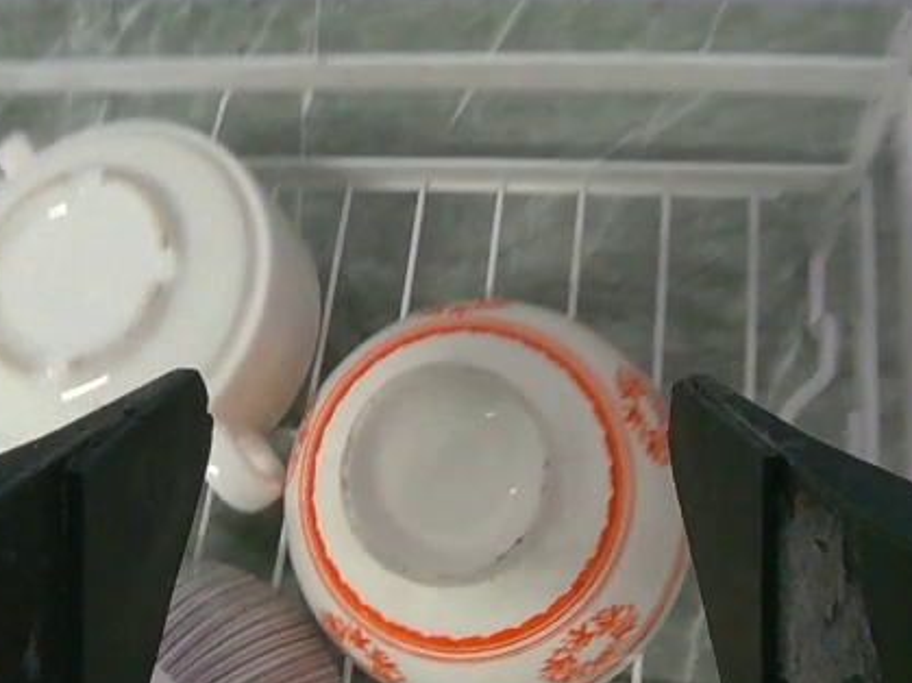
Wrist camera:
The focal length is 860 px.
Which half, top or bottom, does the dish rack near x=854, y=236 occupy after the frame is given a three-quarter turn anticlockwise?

bottom

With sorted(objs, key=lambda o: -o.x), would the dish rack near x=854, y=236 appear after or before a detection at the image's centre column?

before

